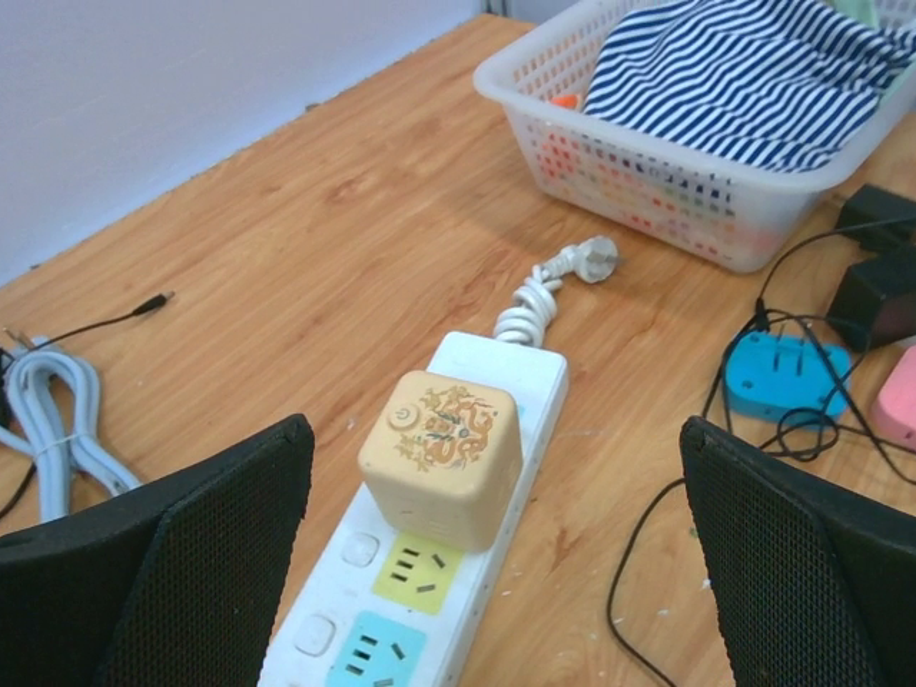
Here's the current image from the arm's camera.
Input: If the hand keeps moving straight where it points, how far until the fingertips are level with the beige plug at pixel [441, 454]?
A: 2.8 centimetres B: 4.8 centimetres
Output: B: 4.8 centimetres
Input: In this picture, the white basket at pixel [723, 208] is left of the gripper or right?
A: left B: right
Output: B: right
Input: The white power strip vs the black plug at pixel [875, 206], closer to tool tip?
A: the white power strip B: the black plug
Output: A: the white power strip
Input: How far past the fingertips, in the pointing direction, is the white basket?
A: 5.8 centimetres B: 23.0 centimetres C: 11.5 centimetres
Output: B: 23.0 centimetres
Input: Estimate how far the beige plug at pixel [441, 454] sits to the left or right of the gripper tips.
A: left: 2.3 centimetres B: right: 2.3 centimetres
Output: A: left: 2.3 centimetres
